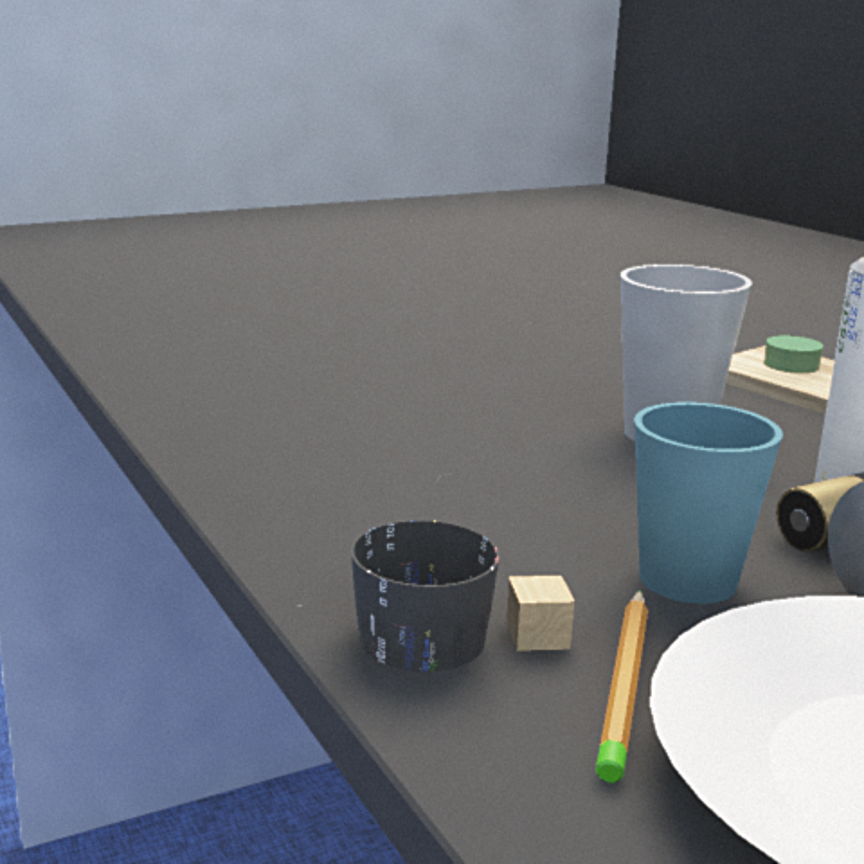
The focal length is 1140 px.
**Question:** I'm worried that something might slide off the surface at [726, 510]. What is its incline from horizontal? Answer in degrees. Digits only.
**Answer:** 83

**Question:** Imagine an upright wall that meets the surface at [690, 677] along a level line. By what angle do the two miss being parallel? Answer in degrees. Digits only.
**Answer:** 61

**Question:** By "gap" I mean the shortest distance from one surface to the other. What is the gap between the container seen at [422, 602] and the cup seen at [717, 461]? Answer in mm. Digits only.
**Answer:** 83

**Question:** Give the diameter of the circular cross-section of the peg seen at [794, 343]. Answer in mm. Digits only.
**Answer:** 39

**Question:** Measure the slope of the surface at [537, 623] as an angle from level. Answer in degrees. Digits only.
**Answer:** 90

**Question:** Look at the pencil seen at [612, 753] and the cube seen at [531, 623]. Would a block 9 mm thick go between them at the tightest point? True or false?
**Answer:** true

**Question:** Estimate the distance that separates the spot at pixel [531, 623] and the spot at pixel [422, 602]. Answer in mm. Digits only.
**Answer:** 57

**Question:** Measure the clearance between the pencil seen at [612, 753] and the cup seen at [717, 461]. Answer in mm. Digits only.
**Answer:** 11

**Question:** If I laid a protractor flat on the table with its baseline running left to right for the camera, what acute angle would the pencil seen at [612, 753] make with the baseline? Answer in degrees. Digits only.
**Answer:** 76

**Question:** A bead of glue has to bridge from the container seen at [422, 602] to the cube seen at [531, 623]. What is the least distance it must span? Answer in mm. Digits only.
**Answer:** 9

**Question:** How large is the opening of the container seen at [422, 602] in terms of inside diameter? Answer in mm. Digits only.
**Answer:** 61

